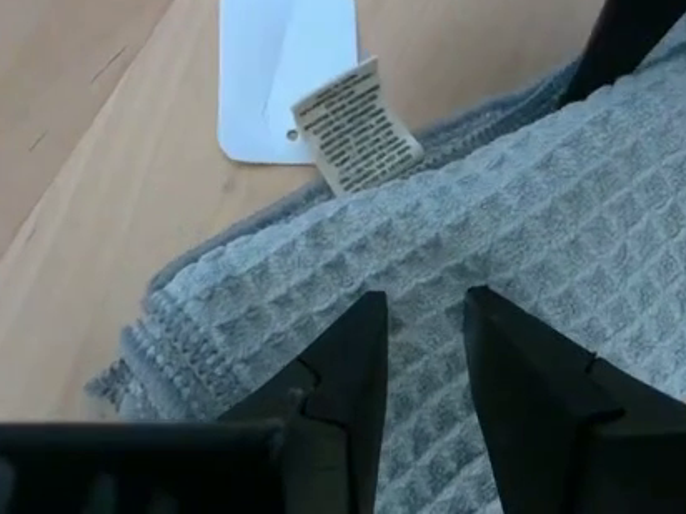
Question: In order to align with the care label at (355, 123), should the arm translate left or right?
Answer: left

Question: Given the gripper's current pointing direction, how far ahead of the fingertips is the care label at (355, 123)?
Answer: ~0.042 m

